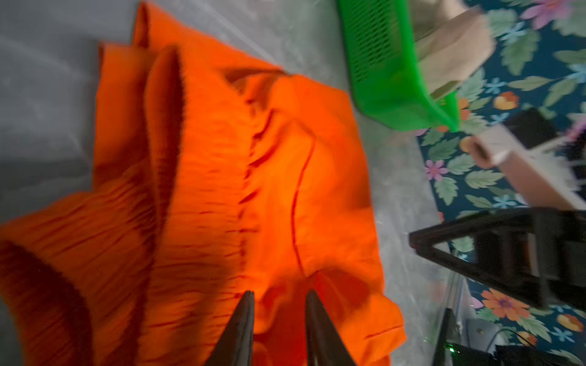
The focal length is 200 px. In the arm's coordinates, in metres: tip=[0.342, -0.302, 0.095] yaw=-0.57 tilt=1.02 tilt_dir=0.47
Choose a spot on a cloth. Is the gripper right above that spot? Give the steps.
Cloth: at (226, 205)
Going straight down, the gripper lands at: (218, 292)
Offset right in the image ≈ -0.018 m (as if seen from straight overhead; perspective puts the point's pixel right of the landing spot)
Offset up in the image ≈ 0.047 m
Image right, in the arm's axes = (cos(yaw), sin(yaw)) = (cos(-0.57), sin(-0.57)) = (0.842, -0.540)
Image up, in the arm's axes = (-sin(yaw), cos(yaw)) = (0.540, 0.842)
Move = offset right * image right + offset up * image up = -0.018 * (0.842, -0.540) + 0.047 * (0.540, 0.842) = (0.010, 0.049) m
Goal = tip + move = (0.342, -0.302) + (0.010, 0.049) = (0.352, -0.253) m
Length of the move = sqrt(0.010^2 + 0.049^2) = 0.050 m
Lined up (within 0.02 m)? 0.050 >= 0.02, so no
